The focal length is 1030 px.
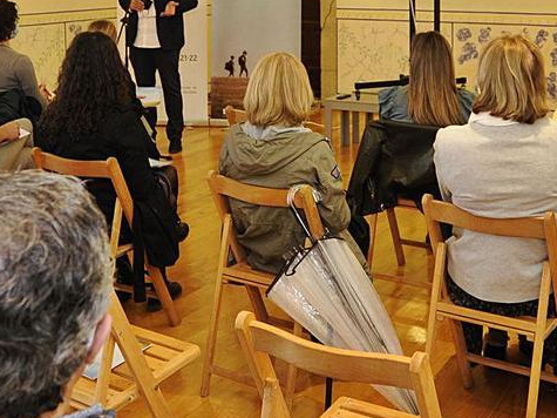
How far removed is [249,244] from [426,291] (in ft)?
4.16

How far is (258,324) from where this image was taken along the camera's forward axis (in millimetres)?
2136

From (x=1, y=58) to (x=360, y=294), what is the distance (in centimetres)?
359

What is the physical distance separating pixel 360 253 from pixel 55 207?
9.30ft

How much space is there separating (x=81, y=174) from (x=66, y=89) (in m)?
0.46

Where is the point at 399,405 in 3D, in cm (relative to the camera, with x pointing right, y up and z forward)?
(31, -51, 267)

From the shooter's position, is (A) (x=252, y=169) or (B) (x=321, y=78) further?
(B) (x=321, y=78)

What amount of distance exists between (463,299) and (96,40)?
1.93 meters

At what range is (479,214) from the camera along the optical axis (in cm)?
319

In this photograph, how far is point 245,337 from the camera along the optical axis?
2.15 m

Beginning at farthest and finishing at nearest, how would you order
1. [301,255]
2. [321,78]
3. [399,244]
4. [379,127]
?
[321,78]
[399,244]
[379,127]
[301,255]

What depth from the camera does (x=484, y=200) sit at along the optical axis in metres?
3.22

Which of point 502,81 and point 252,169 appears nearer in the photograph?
point 502,81

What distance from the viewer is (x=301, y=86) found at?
3.82 m

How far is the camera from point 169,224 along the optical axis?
14.5 ft

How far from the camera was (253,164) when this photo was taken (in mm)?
3738

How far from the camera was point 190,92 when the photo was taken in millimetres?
9053

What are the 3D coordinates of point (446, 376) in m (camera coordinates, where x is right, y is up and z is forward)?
(0.62, -0.62, 3.81)

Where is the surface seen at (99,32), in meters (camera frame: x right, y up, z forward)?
(-0.77, 0.76, 4.42)

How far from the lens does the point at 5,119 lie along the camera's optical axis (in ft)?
18.6

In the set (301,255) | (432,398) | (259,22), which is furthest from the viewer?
(259,22)

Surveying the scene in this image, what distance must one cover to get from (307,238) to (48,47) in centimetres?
684

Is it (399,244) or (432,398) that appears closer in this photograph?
(432,398)
